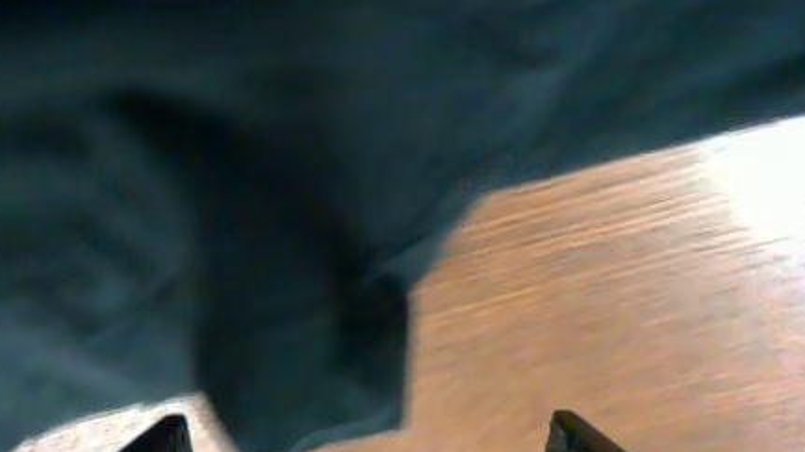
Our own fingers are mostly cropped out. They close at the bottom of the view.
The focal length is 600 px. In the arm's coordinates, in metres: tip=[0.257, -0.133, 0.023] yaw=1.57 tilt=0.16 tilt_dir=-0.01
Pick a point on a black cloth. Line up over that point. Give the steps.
Black cloth: at (308, 382)
Going straight down, the gripper lands at: (372, 302)
Gap right in the image: about -0.014 m
Gap up in the image: about -0.021 m
Image right, in the arm's axes = (cos(yaw), sin(yaw)) = (cos(1.57), sin(1.57)) = (0.001, 1.000)
Image up, in the arm's axes = (-sin(yaw), cos(yaw)) = (-1.000, 0.001)
Move = gap right * image right + gap up * image up = -0.014 * (0.001, 1.000) + (-0.021) * (-1.000, 0.001) = (0.021, -0.014) m
Target = tip + move = (0.257, -0.133) + (0.021, -0.014) = (0.278, -0.147) m
Length of the move = sqrt(0.021^2 + (-0.014)^2) = 0.025 m
Lined up already (within 0.02 m)? 0.025 >= 0.02, so no
